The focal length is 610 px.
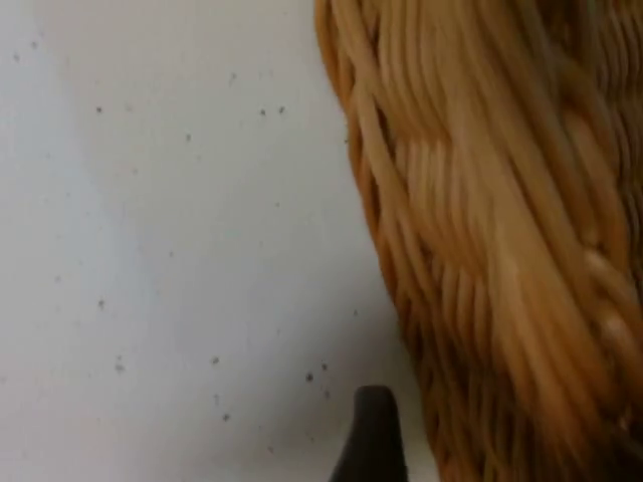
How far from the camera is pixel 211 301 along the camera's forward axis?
115mm

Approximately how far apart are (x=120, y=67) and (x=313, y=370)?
69 mm

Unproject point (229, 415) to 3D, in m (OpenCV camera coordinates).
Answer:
(-0.019, 0.032, 0.120)

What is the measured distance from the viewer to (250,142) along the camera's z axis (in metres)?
0.115

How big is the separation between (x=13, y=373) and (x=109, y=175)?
0.116 feet

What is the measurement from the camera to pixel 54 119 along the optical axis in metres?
0.098

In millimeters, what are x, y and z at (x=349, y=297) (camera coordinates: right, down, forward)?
(5, 10, 131)

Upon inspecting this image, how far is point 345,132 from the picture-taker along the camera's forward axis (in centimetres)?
12.6

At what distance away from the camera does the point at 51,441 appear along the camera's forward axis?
104mm

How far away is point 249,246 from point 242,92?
0.028m

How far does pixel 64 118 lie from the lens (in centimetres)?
9.9

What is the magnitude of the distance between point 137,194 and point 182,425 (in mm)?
43

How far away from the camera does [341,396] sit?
0.437 feet

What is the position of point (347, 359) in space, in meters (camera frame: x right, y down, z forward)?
(0.005, 0.023, 0.133)

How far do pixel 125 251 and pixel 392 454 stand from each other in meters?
0.055

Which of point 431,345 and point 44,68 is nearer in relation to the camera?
point 44,68

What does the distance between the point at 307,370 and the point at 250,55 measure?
0.063 m

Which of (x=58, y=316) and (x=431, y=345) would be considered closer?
(x=58, y=316)

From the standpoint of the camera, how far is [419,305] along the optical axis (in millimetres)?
132

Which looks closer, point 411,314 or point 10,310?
point 10,310

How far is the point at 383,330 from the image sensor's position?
5.40 inches
